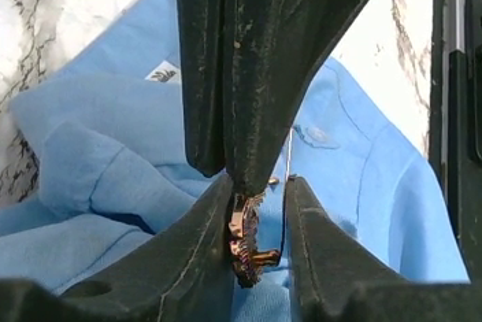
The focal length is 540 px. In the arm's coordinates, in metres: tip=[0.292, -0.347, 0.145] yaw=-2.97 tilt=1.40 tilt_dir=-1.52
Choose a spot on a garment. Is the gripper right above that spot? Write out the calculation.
Garment: pixel (148, 181)
Where the gripper would land: (112, 269)
Error right in the picture ≈ -0.021 m (as if seen from straight overhead; perspective puts the point's pixel right of the landing spot)
Error up in the picture ≈ 0.008 m
Picture right, in the arm's axes = (cos(yaw), sin(yaw)) = (cos(-2.97), sin(-2.97)) = (-0.985, -0.171)
Picture up, in the arm's axes = (-sin(yaw), cos(yaw)) = (0.171, -0.985)
Move = error right × picture right + error up × picture up = -0.021 × (-0.985, -0.171) + 0.008 × (0.171, -0.985) = (0.022, -0.004) m
Goal = tip + move = (0.292, -0.347) + (0.022, -0.004) = (0.314, -0.351) m
Length of the move = √(0.022² + (-0.004)²) = 0.022 m
Lined up (within 0.02 m)? 0.022 ≥ 0.02, so no
